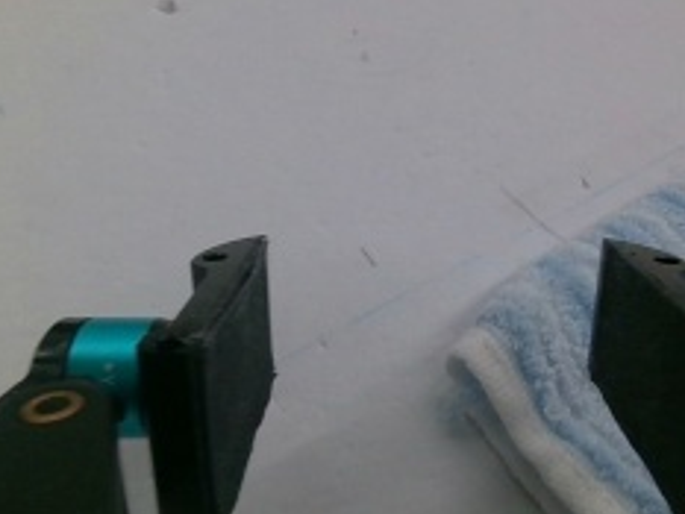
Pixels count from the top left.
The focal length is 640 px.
Guess how far pixel <460, 10> is from the lens.
20.7 centimetres
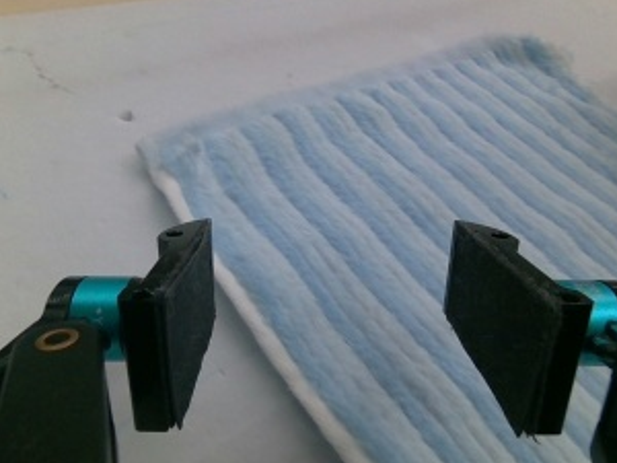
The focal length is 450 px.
Guess how far pixel <400, 171> is from the lens.
19.8 centimetres
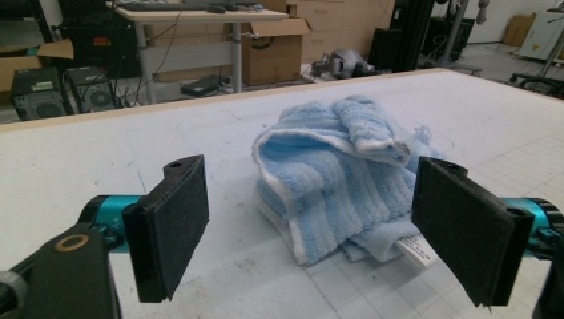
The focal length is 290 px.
Guess how far pixel <470, 144> is from the lens.
33.9 centimetres
